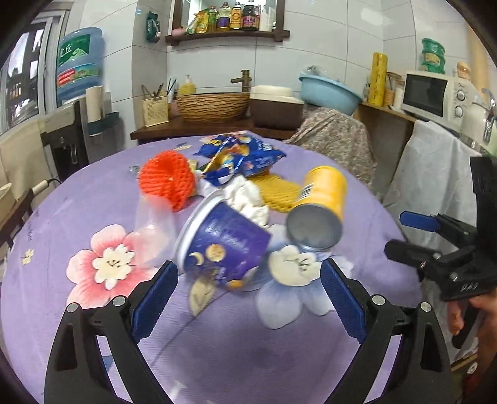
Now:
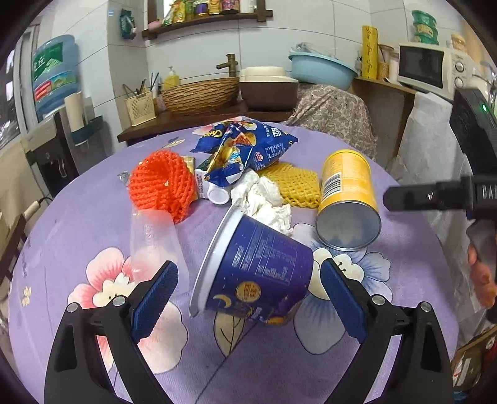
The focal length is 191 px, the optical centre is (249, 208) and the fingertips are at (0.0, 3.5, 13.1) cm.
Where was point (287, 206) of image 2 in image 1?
[266, 207]
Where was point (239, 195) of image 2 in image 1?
[226, 193]
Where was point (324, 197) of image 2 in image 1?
[296, 201]
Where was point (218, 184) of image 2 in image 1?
[212, 184]
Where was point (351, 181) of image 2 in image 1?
[321, 190]
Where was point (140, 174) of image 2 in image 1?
[151, 167]
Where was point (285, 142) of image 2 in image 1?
[274, 156]
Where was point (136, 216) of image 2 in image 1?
[142, 199]
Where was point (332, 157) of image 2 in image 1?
[313, 171]
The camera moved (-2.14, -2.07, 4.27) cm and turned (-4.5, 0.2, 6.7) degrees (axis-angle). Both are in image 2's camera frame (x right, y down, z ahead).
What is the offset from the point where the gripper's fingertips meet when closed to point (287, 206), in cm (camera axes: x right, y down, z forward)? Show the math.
Same point in image 1: (266, 207)
Lens distortion: small
Corrected for the turn = (266, 207) rotated by (4.5, -0.2, -6.7) degrees = (264, 190)
Shift in x = 264 - 287 = -23 px
Pixels from centre = 264 - 249 = 15 px
Depth = (focal length · move right - pixels from centre · move ahead) / shift = (191 · (-2.14) - 15 · 4.27) / (-23) = (-408.74 - 64.05) / (-23) = -472.79 / (-23) = 20.6 cm
Right of the camera = (x - centre x) · depth / focal length = (287 - 249) · 20.6 / 191 = 4.1 cm
Down from the camera = (y - centre y) · depth / focal length = (206 - 208) · 20.6 / 191 = -0.2 cm
From the fingertips = (right, down, depth) - fingertips = (4.1, -0.2, 20.6) - (0.0, 3.5, 13.1) = (4.1, -3.7, 7.5) cm
Between the fingers? no
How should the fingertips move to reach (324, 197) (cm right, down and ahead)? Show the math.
Same point in image 1: (296, 201)
Lens distortion: too large to triangulate
Depth by eye ≈ 17.4 cm
Right of the camera ≈ 7.3 cm
Down from the camera ≈ -1.0 cm
From the fingertips = (right, down, depth) - fingertips = (7.3, -1.0, 17.4) - (0.0, 3.5, 13.1) = (7.3, -4.5, 4.3) cm
Between the fingers? no
